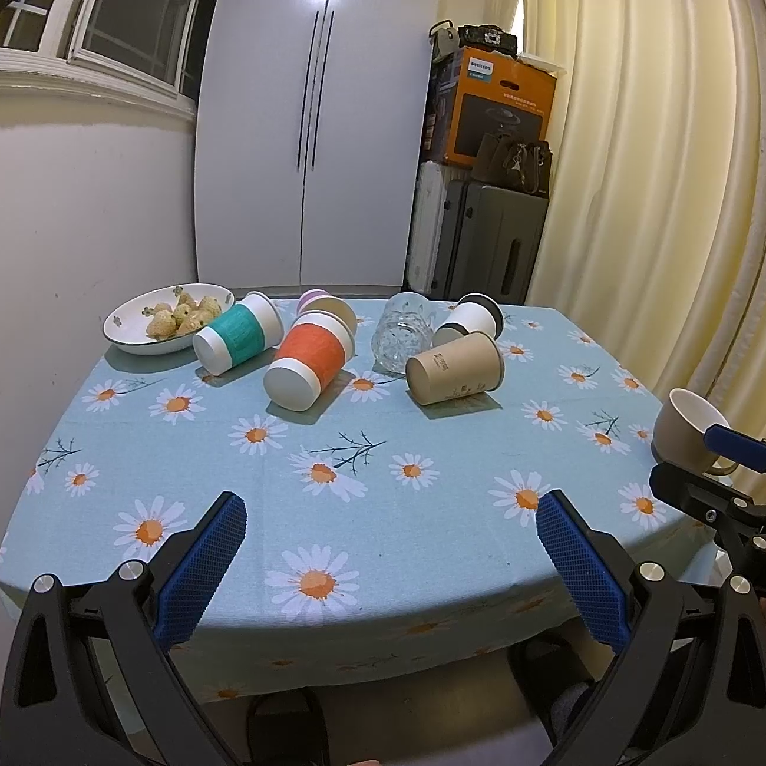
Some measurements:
Operator: If the image were mirrored left-to-right, which side would the brown paper cup near (465, 365) be on relative to the orange-banded cup near (318, 344), left or right?
Robot: Left
Operator: In a horizontally flipped copy of this photo, is the brown paper cup near (465, 365) to the right or left of the orange-banded cup near (318, 344)?
Robot: Left
